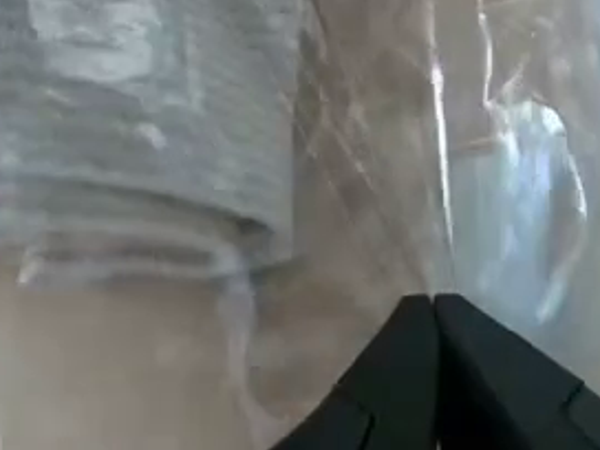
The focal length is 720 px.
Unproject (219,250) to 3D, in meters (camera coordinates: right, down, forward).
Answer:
(-0.012, 0.004, 0.114)

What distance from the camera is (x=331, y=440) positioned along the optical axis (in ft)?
0.207

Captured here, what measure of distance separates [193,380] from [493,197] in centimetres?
5.6

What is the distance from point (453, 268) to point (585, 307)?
0.071 feet

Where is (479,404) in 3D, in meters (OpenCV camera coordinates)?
(0.019, 0.019, 0.076)

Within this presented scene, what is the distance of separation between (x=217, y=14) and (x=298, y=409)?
0.065 m

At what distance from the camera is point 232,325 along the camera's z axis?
0.377 ft

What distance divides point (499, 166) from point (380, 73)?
0.083 ft

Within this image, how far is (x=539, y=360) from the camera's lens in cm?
8.0

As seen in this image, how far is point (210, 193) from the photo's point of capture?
0.111 m

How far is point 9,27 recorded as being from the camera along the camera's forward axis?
113 mm

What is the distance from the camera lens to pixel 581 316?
11.0 cm

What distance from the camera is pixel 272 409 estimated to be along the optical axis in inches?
4.41

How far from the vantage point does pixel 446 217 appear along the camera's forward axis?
11.4cm

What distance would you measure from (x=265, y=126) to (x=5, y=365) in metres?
0.055

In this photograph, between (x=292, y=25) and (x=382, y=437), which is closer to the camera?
(x=382, y=437)

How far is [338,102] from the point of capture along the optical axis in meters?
0.120

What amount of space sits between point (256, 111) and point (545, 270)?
5.3cm

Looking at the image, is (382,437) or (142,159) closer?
(382,437)

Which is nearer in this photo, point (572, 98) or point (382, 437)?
point (382, 437)

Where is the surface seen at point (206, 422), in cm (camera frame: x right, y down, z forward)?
(-1.4, 3.0, 11.3)
